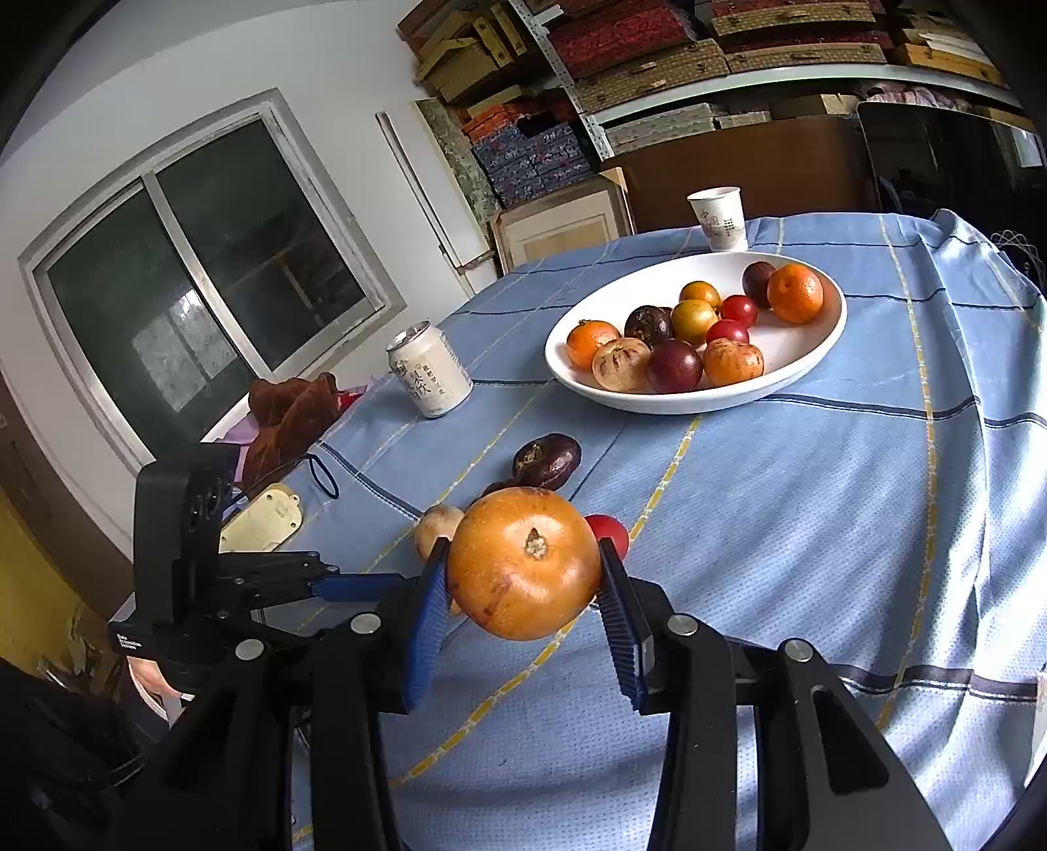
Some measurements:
- If I put my fingers on the left side of the orange near (794, 288), from the camera's view, are they between the orange near (794, 288) and the golden-brown round fruit near (525, 571)?
- Yes
- If the gripper always grabs whichever remaining object is closest to the camera, would it grab the orange near (794, 288) earlier than the golden-brown round fruit near (525, 571)?
- No
- In a mirrored, selfie-style preview of this shot, which way from the golden-brown round fruit near (525, 571) is the orange near (794, 288): left or right?
- Left
- With pixel columns counted from the left edge, is the white plate near (794, 349)'s column minus the centre column positive or negative?
- Positive
- Suppose the left side of the image were blacked out. Would the part of the white plate near (794, 349) be hidden?
- No
